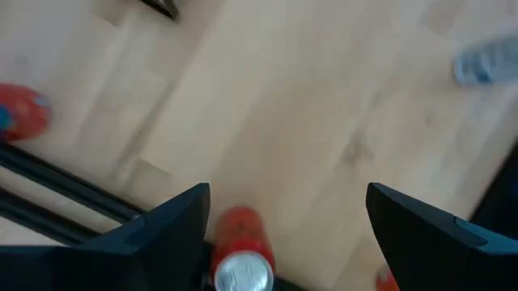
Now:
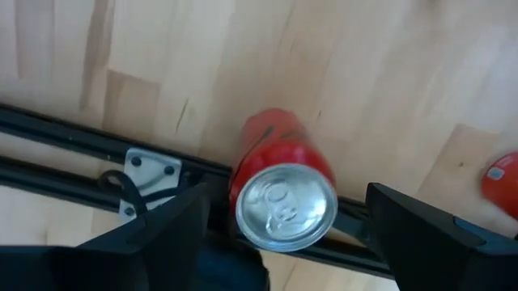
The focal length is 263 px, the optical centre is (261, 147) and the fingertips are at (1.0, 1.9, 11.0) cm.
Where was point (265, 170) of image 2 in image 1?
[236, 255]
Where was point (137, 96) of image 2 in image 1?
[153, 179]
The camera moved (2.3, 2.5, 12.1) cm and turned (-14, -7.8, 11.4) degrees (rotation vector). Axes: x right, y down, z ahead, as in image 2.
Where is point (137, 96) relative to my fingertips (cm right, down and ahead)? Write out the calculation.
Match in image 1: (153, 179)
Lens distortion: small
With the camera's turn undone = (153, 179) rotated by (14, 7.8, -11.4) degrees = (195, 131)
Disparity in x = 195 - 137 = 58 px
Pixels from centre = 195 - 261 = -66 px
Depth = (focal length · move right - pixels from centre · move ahead) / disparity = (263 · 2.3 - (-66) · 12.1) / 58 = (604.9 - (-798.6)) / 58 = 1403.5 / 58 = 24.2 cm
Right of the camera ≈ -11.5 cm
Down from the camera ≈ -4.8 cm
Offset = (right, down, depth) - fingertips = (-11.5, -4.8, 24.2) - (1.0, 1.9, 11.0) = (-12.5, -6.7, 13.2) cm
Would the fingertips close on that exact spot? no
